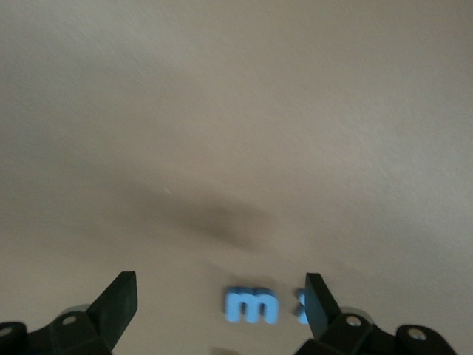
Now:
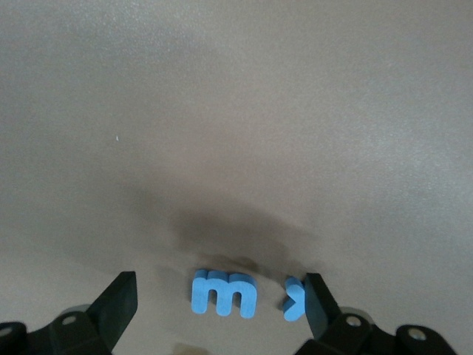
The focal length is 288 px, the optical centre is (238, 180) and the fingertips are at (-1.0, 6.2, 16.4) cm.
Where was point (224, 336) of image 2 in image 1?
[253, 340]
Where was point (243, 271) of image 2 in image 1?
[265, 286]
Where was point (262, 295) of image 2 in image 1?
[281, 304]
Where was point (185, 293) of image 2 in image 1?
[218, 306]
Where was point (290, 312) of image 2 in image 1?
[303, 316]
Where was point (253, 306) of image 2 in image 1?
[275, 314]
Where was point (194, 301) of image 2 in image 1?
[228, 312]
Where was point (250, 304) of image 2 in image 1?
[272, 312]
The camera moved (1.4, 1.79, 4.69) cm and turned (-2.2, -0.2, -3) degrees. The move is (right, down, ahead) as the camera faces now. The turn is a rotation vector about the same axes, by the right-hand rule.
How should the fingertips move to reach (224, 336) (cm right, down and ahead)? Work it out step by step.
Match in image 1: (253, 340)
Lens distortion: small
Without the rotation = (253, 340) rotated by (2.2, 0.2, 3) degrees = (246, 326)
Disparity in x = 246 - 224 = 22 px
Pixels from centre = 246 - 238 = 8 px
Depth = (focal length * move right - pixels from centre * move ahead) / disparity = (288 * 1.4 - 8 * 4.69) / 22 = (403.2 - 37.52) / 22 = 365.68 / 22 = 16.6 cm
Right of the camera = (x - centre x) * depth / focal length = (224 - 238) * 16.6 / 288 = -0.8 cm
Down from the camera = (y - centre y) * depth / focal length = (336 - 180) * 16.6 / 288 = 9.0 cm
From the fingertips = (right, down, depth) - fingertips = (-0.8, 9.0, 16.6) - (-1.0, 6.2, 16.4) = (0.2, 2.8, 0.2) cm
Between the fingers? no
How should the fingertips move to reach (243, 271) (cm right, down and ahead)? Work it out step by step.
Match in image 1: (265, 286)
Lens distortion: small, but there's too little parallax to triangulate reliably
Depth ≈ 16.3 cm
Right of the camera = (x - centre x) * depth / focal length = (243 - 238) * 16.3 / 288 = 0.3 cm
Down from the camera = (y - centre y) * depth / focal length = (271 - 180) * 16.3 / 288 = 5.2 cm
From the fingertips = (right, down, depth) - fingertips = (0.3, 5.2, 16.3) - (-1.0, 6.2, 16.4) = (1.3, -1.0, -0.1) cm
Between the fingers? maybe
